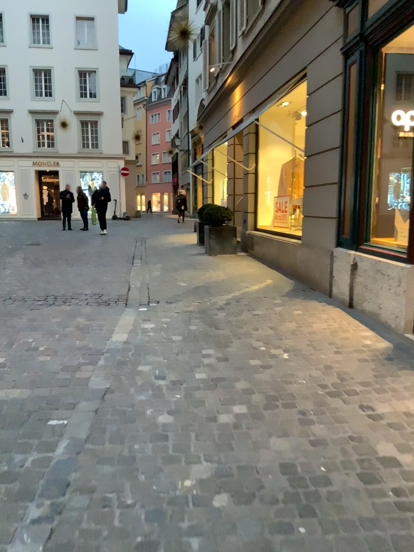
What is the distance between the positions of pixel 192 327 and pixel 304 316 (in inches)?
45.7

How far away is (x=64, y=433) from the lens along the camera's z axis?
7.86 feet

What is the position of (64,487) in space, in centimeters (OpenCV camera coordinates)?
(-60, 93, 196)

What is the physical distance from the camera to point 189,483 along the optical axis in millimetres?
1985

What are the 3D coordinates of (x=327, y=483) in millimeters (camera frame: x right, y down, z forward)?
(526, 921, 1985)

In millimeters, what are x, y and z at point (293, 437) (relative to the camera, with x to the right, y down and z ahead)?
(448, 863, 2361)

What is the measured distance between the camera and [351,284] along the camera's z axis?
16.0 ft

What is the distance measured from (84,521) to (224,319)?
293 centimetres

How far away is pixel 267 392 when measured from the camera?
2.89m

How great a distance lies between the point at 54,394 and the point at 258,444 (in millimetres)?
1326

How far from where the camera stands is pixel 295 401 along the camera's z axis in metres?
2.77

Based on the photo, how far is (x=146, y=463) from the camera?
213 cm

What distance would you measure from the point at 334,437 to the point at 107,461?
1.14m

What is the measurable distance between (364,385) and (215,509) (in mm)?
1512

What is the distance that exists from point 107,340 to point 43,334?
604mm

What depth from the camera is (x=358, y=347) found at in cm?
369

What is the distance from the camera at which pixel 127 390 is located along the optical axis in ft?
9.60

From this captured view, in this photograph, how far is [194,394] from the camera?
9.41 feet
